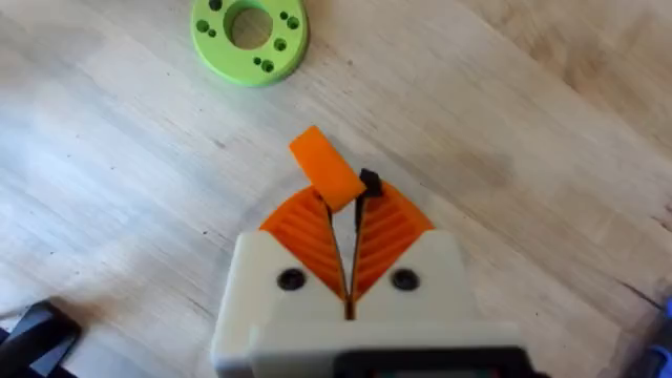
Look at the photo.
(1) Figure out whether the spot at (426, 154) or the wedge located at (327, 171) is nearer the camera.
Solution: Comparing how far the wedge located at (327, 171) and the spot at (426, 154) are from the camera, the nearer is the wedge located at (327, 171).
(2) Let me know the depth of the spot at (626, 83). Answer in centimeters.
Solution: The camera is separated from the spot at (626, 83) by 35.3 cm.
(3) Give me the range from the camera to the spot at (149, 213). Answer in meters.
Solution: In this image, the depth of the spot at (149, 213) is roughly 0.332 m.
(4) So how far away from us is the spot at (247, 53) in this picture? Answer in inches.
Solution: The spot at (247, 53) lies at roughly 12.3 in from the camera.
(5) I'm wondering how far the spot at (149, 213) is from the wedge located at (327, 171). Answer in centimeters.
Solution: The segment joining the wedge located at (327, 171) and the spot at (149, 213) has a length of 21.5 cm.
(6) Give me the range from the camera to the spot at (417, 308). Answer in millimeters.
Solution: The spot at (417, 308) has a depth from the camera of 120 mm.
